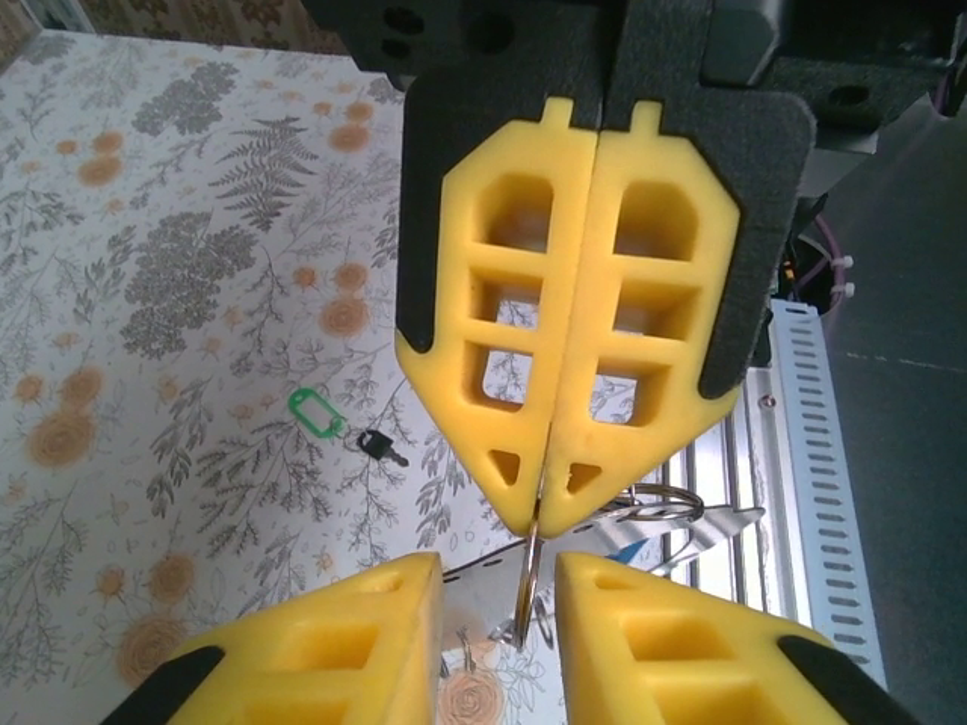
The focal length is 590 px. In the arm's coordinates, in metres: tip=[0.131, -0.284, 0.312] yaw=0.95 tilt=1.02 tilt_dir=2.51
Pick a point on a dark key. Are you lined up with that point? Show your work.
Dark key: pixel (373, 444)
Where the gripper would land if it went straight down: (498, 692)
Offset right in the picture ≈ -0.086 m
Offset up in the picture ≈ 0.156 m
Picture right, in the arm's axes = (cos(yaw), sin(yaw)) = (cos(0.95), sin(0.95)) = (0.582, 0.813)
Picture up, in the arm's axes = (-sin(yaw), cos(yaw)) = (-0.813, 0.582)
Move = offset right × picture right + offset up × picture up = -0.086 × (0.582, 0.813) + 0.156 × (-0.813, 0.582) = (-0.177, 0.021) m
New position = tip + move = (0.131, -0.284) + (-0.177, 0.021) = (-0.046, -0.263) m
Length of the move = √((-0.177)² + 0.021²) = 0.178 m
Lined up (within 0.02 m)? 0.178 ≥ 0.02, so no
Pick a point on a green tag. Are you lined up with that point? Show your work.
Green tag: pixel (310, 408)
Where the gripper would land if it went straight down: (498, 692)
Offset right in the picture ≈ -0.136 m
Offset up in the picture ≈ 0.187 m
Picture right, in the arm's axes = (cos(yaw), sin(yaw)) = (cos(0.95), sin(0.95)) = (0.582, 0.813)
Picture up, in the arm's axes = (-sin(yaw), cos(yaw)) = (-0.813, 0.582)
Move = offset right × picture right + offset up × picture up = -0.136 × (0.582, 0.813) + 0.187 × (-0.813, 0.582) = (-0.231, -0.002) m
New position = tip + move = (0.131, -0.284) + (-0.231, -0.002) = (-0.100, -0.286) m
Length of the move = √((-0.231)² + (-0.002)²) = 0.231 m
Lined up (within 0.02 m)? 0.231 ≥ 0.02, so no
